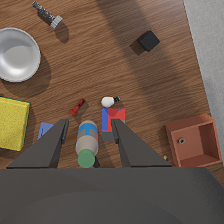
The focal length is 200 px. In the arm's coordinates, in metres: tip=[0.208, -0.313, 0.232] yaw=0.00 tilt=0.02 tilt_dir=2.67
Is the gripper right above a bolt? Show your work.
Bolt: pixel (77, 107)
Where the gripper would land: (92, 69)
Error right in the picture ~ -0.032 m
Error up in the picture ~ -0.084 m
Picture right, in the arm's axes = (cos(yaw), sin(yaw)) = (cos(0.00), sin(0.00)) = (1.000, 0.000)
Picture up, in the arm's axes = (-sin(yaw), cos(yaw)) = (0.000, 1.000)
Move = error right * picture right + error up * picture up = -0.032 * (1.000, 0.000) + (-0.084) * (0.000, 1.000) = (-0.032, -0.084) m
Target = tip + move = (0.208, -0.313) + (-0.032, -0.084) = (0.176, -0.397) m
Distance to move = sqrt((-0.032)**2 + (-0.084)**2) = 0.090 m
Lined up (within 0.02 m)? 0.090 >= 0.02, so no
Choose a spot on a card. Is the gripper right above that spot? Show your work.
Card: pixel (106, 122)
Where the gripper would land: (92, 69)
Error right in the picture ~ 0.033 m
Error up in the picture ~ -0.125 m
Picture right, in the arm's axes = (cos(yaw), sin(yaw)) = (cos(0.00), sin(0.00)) = (1.000, 0.000)
Picture up, in the arm's axes = (-sin(yaw), cos(yaw)) = (0.000, 1.000)
Move = error right * picture right + error up * picture up = 0.033 * (1.000, 0.000) + (-0.125) * (0.000, 1.000) = (0.033, -0.125) m
Target = tip + move = (0.208, -0.313) + (0.033, -0.125) = (0.241, -0.438) m
Distance to move = sqrt(0.033**2 + (-0.125)**2) = 0.129 m
Lined up (within 0.02 m)? 0.129 >= 0.02, so no
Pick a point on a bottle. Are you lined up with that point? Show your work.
Bottle: pixel (87, 143)
Where the gripper would land: (92, 69)
Error right in the picture ~ -0.009 m
Error up in the picture ~ -0.126 m
Picture right, in the arm's axes = (cos(yaw), sin(yaw)) = (cos(0.00), sin(0.00)) = (1.000, 0.000)
Picture up, in the arm's axes = (-sin(yaw), cos(yaw)) = (0.000, 1.000)
Move = error right * picture right + error up * picture up = -0.009 * (1.000, 0.000) + (-0.126) * (0.000, 1.000) = (-0.009, -0.126) m
Target = tip + move = (0.208, -0.313) + (-0.009, -0.126) = (0.199, -0.439) m
Distance to move = sqrt((-0.009)**2 + (-0.126)**2) = 0.126 m
Lined up (within 0.02 m)? 0.126 >= 0.02, so no
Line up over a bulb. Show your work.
Bulb: pixel (109, 101)
Where the gripper would land: (92, 69)
Error right in the picture ~ 0.038 m
Error up in the picture ~ -0.067 m
Picture right, in the arm's axes = (cos(yaw), sin(yaw)) = (cos(0.00), sin(0.00)) = (1.000, 0.000)
Picture up, in the arm's axes = (-sin(yaw), cos(yaw)) = (0.000, 1.000)
Move = error right * picture right + error up * picture up = 0.038 * (1.000, 0.000) + (-0.067) * (0.000, 1.000) = (0.038, -0.067) m
Target = tip + move = (0.208, -0.313) + (0.038, -0.067) = (0.246, -0.380) m
Distance to move = sqrt(0.038**2 + (-0.067)**2) = 0.077 m
Already lined up (within 0.02 m)? 0.077 >= 0.02, so no
